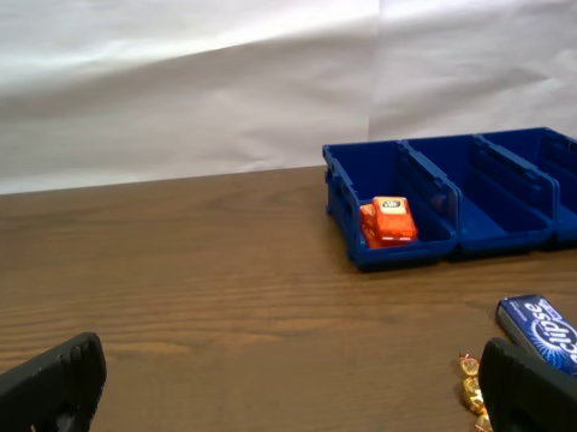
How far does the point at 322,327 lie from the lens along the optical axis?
0.335m

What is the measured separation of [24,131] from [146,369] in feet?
1.455

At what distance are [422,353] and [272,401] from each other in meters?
0.123

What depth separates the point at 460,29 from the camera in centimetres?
54.3

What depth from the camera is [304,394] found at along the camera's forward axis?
28.0 centimetres

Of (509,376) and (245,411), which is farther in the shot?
(245,411)

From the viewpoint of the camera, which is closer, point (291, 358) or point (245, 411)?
point (245, 411)

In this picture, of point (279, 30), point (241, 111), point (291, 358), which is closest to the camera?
point (291, 358)

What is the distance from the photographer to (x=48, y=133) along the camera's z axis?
0.562 m

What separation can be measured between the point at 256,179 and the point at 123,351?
0.337 meters

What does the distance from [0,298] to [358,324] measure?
351mm

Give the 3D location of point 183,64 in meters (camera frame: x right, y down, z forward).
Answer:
(-0.144, -0.209, 0.533)

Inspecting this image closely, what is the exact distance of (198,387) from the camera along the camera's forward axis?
28.9 cm

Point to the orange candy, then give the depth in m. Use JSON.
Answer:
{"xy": [390, 221], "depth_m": 0.389}

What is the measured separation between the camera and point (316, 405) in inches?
10.72

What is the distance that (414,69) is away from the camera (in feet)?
1.853

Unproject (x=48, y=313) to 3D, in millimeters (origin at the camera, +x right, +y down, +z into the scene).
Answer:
(-225, 92, 360)

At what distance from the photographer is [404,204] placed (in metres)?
0.402

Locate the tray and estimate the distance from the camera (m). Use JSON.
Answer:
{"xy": [412, 255], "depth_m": 0.379}
